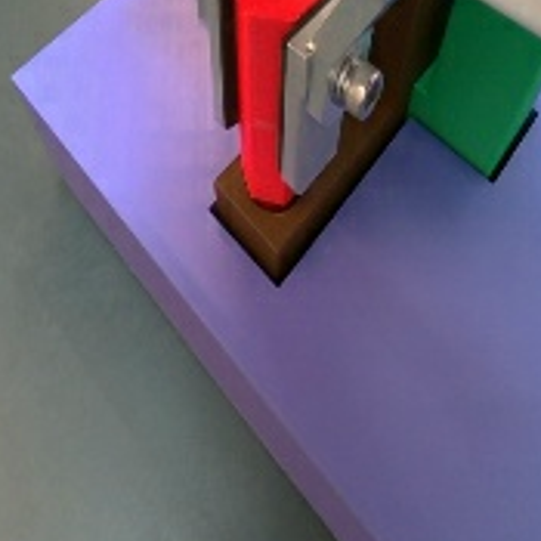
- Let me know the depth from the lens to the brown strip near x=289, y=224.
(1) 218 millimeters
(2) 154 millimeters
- (2) 154 millimeters
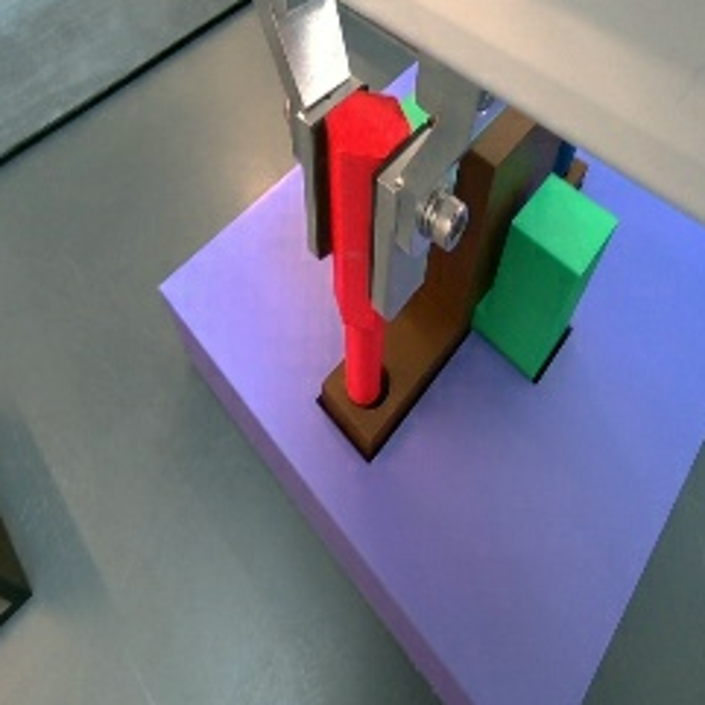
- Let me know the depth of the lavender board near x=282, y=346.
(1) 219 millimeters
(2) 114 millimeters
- (1) 219 millimeters
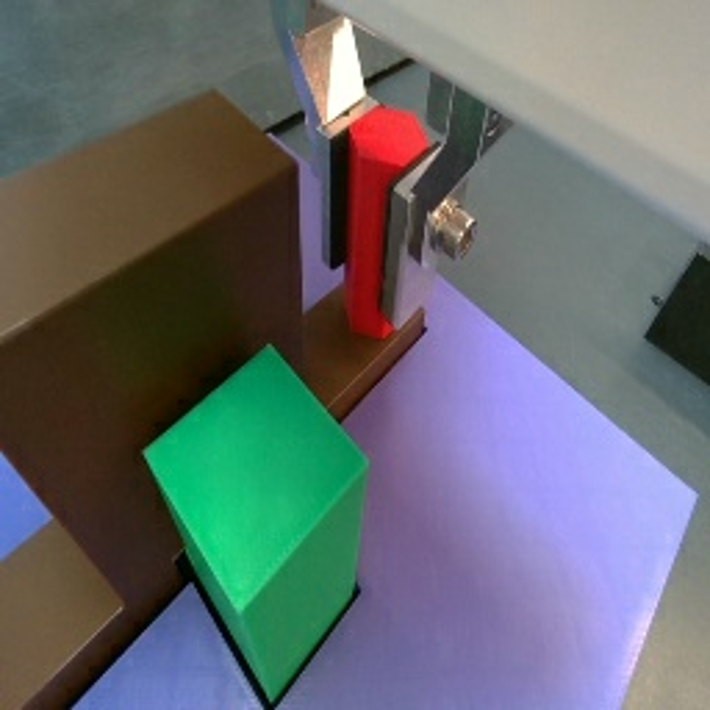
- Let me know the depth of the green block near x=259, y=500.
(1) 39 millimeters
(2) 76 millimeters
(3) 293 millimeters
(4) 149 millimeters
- (2) 76 millimeters
